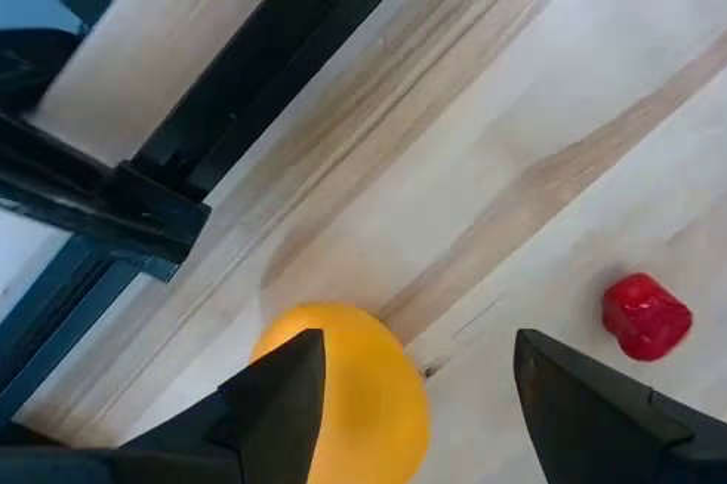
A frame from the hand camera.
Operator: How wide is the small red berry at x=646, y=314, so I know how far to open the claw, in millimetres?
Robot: Something like 31 mm.
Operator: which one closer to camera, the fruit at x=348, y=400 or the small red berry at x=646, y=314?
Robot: The closer one is the fruit.
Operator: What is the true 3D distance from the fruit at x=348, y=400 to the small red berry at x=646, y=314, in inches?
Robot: My estimate is 4.3 in.
